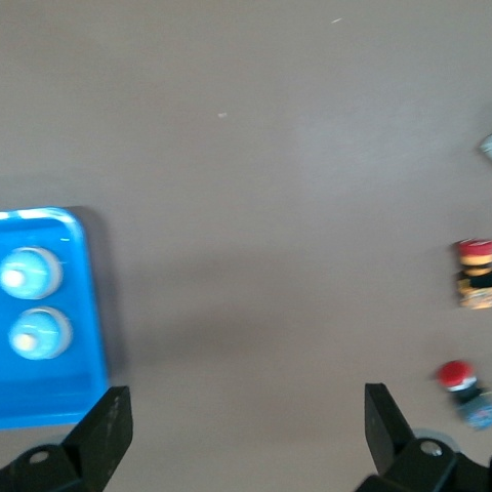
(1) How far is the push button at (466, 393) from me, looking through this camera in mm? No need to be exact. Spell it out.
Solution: Four hundred sixty-seven millimetres
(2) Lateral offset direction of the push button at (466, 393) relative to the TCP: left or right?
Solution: Right
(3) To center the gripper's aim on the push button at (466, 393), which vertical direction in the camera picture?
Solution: Down
